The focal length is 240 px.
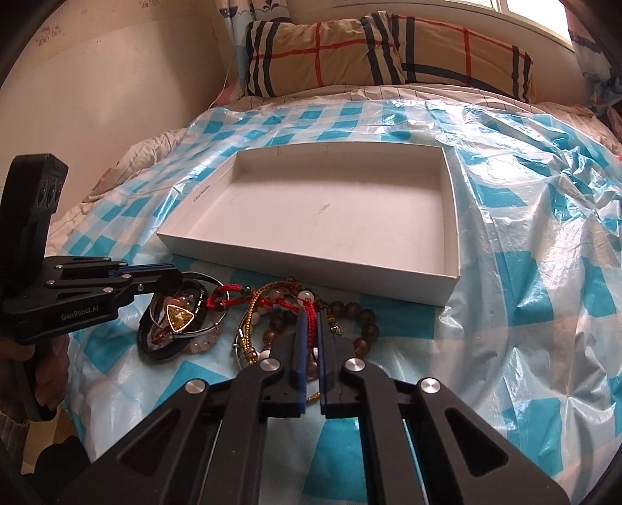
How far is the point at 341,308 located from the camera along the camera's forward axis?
16.4cm

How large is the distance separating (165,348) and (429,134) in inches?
17.26

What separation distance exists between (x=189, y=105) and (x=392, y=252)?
1.168m

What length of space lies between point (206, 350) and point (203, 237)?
14.7 cm

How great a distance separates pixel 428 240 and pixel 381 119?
0.386 meters

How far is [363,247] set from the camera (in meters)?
0.200

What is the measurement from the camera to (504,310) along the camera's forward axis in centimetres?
11.0

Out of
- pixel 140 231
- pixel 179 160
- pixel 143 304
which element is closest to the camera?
pixel 143 304

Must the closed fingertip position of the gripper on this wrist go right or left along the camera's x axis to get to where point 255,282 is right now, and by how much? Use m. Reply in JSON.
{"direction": "left", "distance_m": 0.049}

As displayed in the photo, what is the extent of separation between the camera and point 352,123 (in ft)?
1.529

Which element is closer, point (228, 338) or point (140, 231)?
point (228, 338)

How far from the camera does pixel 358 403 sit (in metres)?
0.062

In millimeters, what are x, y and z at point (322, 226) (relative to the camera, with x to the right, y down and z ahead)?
(10, -32, 226)

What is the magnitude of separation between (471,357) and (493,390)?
2.7 cm

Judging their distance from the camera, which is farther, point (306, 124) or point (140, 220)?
point (306, 124)

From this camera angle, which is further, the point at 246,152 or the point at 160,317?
the point at 246,152

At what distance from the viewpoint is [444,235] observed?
0.187 metres

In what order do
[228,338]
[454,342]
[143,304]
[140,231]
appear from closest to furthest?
[454,342], [228,338], [143,304], [140,231]

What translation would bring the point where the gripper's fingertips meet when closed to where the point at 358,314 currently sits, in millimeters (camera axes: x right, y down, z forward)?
(31, 0, 30)

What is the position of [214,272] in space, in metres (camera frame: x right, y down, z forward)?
(-0.094, 0.011, 0.217)

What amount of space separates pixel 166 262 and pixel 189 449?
0.251 metres

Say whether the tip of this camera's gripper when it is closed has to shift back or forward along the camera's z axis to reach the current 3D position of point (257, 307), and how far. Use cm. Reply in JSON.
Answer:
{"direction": "forward", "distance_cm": 4.1}

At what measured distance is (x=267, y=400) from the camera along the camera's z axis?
64mm

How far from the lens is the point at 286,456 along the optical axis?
8.9 centimetres

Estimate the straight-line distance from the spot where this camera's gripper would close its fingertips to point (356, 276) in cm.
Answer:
4.7

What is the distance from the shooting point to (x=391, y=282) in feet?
0.487

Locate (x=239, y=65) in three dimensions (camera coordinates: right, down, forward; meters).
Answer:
(-0.316, -0.845, 0.742)
